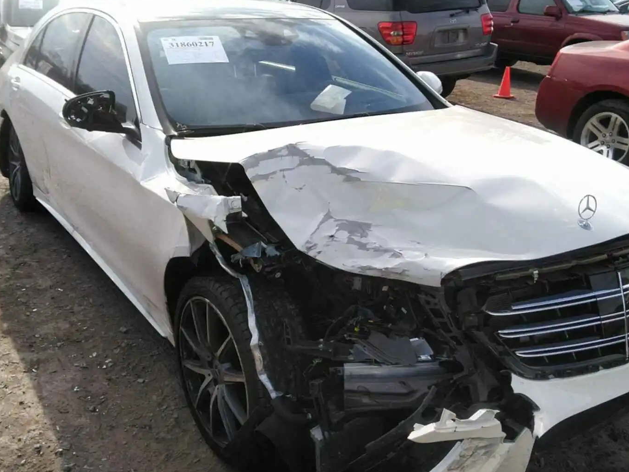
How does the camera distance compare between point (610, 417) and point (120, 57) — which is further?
point (120, 57)

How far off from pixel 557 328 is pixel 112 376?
7.35ft

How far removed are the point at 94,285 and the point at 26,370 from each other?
0.99 meters

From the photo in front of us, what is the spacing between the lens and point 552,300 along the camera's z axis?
220 centimetres

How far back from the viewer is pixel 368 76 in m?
3.78

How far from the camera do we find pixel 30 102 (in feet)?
14.8

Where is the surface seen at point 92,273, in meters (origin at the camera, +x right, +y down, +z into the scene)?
(-1.54, 0.26, 4.48)

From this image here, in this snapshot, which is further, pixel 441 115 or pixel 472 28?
pixel 472 28

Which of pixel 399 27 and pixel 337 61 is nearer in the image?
pixel 337 61

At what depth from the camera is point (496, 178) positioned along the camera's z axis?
2404mm

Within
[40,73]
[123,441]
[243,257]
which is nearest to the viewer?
[243,257]

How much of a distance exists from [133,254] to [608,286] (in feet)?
6.96

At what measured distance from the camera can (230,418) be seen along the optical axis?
8.84ft

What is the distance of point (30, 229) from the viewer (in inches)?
201

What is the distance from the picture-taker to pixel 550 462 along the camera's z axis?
288cm

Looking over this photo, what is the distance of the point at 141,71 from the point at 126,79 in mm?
139

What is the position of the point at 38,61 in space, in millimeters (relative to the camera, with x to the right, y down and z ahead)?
(-1971, -1242, 4686)

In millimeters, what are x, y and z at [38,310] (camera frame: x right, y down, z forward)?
(-1711, 460, 3985)

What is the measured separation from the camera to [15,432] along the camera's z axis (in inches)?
116

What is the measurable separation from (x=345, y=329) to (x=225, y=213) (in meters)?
0.61

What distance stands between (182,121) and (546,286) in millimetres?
1762

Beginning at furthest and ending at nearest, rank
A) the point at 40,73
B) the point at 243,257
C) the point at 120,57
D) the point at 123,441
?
the point at 40,73
the point at 120,57
the point at 123,441
the point at 243,257

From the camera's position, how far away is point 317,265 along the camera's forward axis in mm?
2512
